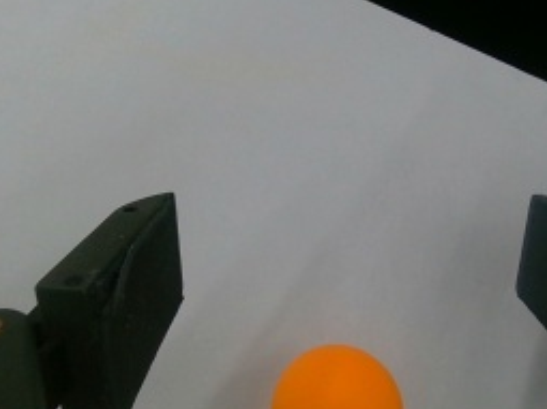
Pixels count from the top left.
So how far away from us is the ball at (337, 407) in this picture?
12.5 centimetres
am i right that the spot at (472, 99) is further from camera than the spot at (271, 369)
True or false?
True
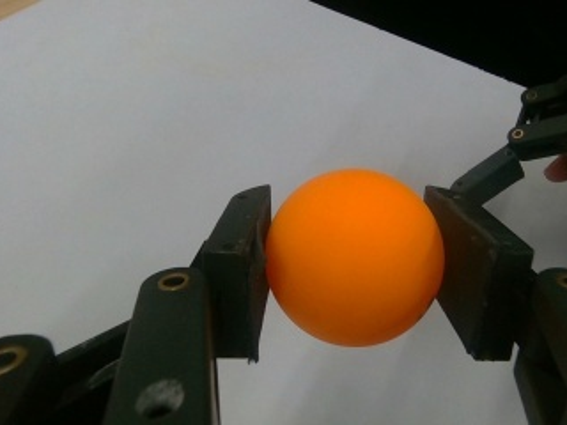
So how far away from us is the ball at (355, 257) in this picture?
8.0 centimetres
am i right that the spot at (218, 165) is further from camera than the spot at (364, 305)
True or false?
True
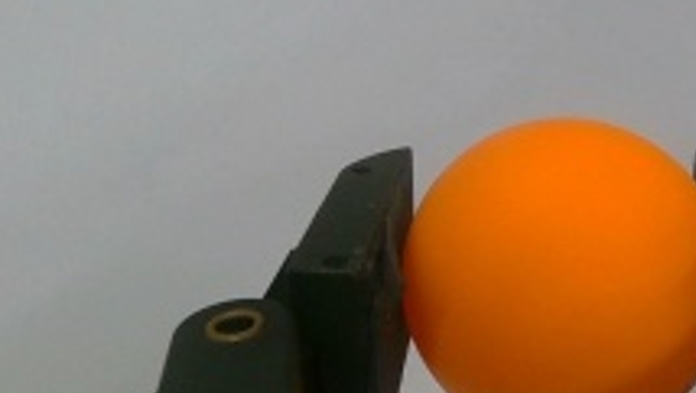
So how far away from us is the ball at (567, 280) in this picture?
7.7 centimetres
